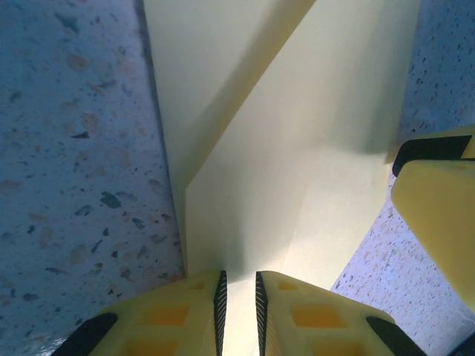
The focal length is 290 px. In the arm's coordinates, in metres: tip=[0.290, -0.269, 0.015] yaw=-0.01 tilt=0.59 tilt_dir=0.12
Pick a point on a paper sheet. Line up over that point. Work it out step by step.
Paper sheet: pixel (280, 92)
Where the gripper would land: (233, 274)
Gap right in the picture ~ 0.015 m
Gap up in the picture ~ 0.058 m
Picture right, in the arm's axes = (cos(yaw), sin(yaw)) = (cos(-0.01), sin(-0.01)) = (1.000, -0.010)
Picture up, in the arm's axes = (-sin(yaw), cos(yaw)) = (0.010, 1.000)
Move = gap right * picture right + gap up * picture up = 0.015 * (1.000, -0.010) + 0.058 * (0.010, 1.000) = (0.016, 0.058) m
New position = tip + move = (0.290, -0.269) + (0.016, 0.058) = (0.306, -0.211) m
Distance to move = sqrt(0.016**2 + 0.058**2) = 0.060 m
Already lined up (within 0.02 m)? 0.060 >= 0.02, so no
